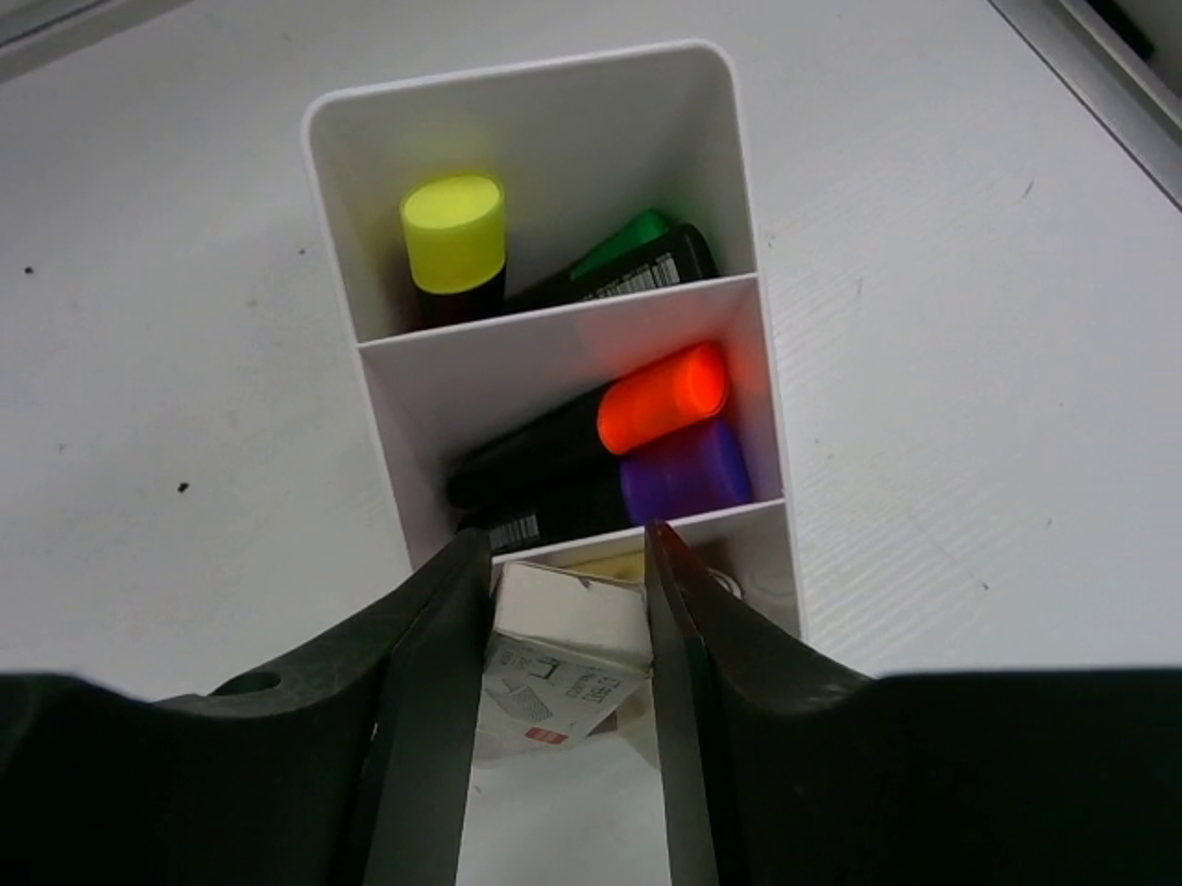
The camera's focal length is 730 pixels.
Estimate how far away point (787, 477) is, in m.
0.178
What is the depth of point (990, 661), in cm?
26.1
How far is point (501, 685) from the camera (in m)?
0.141
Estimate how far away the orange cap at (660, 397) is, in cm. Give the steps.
Physical span ~ 3.7 cm
Opposite edges: (598, 424), (724, 371)
Apparent span = sqrt((724 - 598)**2 + (424 - 371)**2) = 137 px
Distance = focal length * physical span / apparent span = 730 * 3.7 / 137 = 19.7 cm
